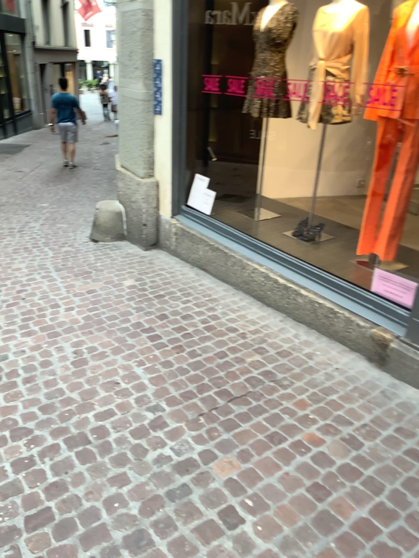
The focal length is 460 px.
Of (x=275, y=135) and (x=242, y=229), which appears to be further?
(x=275, y=135)

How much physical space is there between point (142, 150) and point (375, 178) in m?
2.34

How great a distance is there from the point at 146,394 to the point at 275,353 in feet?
2.80

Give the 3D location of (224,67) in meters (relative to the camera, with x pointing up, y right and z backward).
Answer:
(1.83, 0.14, -4.11)

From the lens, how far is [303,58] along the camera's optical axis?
447cm

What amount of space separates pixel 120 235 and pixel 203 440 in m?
3.17

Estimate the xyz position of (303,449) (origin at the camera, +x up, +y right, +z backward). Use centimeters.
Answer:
(-81, 43, -212)

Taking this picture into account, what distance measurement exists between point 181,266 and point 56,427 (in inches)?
86.7

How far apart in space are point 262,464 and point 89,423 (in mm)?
871

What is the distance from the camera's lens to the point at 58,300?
359cm

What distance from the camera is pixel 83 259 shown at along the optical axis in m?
4.43

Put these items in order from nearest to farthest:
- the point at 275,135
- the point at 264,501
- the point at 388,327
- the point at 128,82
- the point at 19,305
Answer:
the point at 264,501 < the point at 388,327 < the point at 19,305 < the point at 128,82 < the point at 275,135

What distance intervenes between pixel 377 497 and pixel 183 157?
10.6 feet

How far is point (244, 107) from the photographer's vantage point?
3.60m

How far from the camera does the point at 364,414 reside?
91.3 inches

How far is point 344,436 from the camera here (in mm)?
2186

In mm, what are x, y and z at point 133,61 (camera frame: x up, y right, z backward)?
(1967, -700, -4281)

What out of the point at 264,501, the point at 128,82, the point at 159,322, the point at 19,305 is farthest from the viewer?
the point at 128,82

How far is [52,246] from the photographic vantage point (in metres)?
4.77

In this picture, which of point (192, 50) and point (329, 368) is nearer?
point (329, 368)

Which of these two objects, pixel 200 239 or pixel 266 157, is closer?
pixel 200 239

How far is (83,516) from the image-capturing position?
1.79m

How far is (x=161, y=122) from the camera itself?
4164 mm
